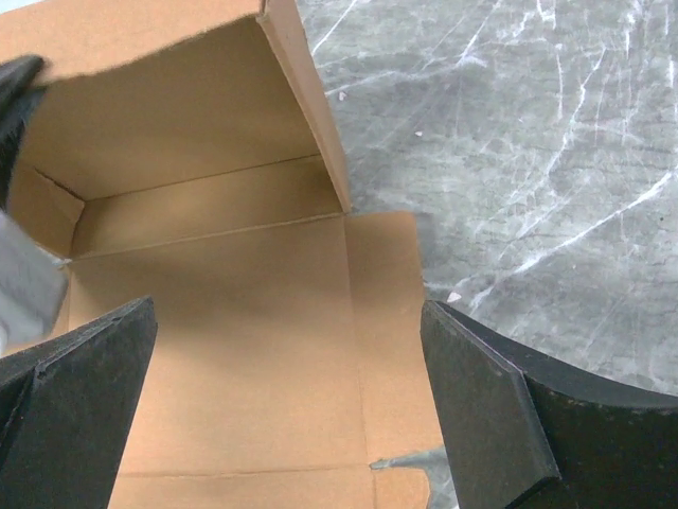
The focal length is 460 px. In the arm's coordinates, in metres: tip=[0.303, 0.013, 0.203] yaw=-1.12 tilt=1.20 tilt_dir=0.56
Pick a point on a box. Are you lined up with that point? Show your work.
Box: at (180, 180)
Going straight down, the gripper lands at: (370, 359)
Gap right in the picture ≈ -0.163 m
Gap up in the picture ≈ 0.159 m
Picture right, in the arm's axes = (cos(yaw), sin(yaw)) = (cos(-1.12), sin(-1.12)) = (0.436, -0.900)
Picture up, in the arm's axes = (-sin(yaw), cos(yaw)) = (0.900, 0.436)
Move = gap right × picture right + gap up × picture up = -0.163 × (0.436, -0.900) + 0.159 × (0.900, 0.436) = (0.072, 0.216) m
Goal = tip + move = (0.303, 0.013) + (0.072, 0.216) = (0.375, 0.229) m
Distance to move = √(0.072² + 0.216²) = 0.228 m
Lined up (within 0.02 m)? 0.228 ≥ 0.02, so no
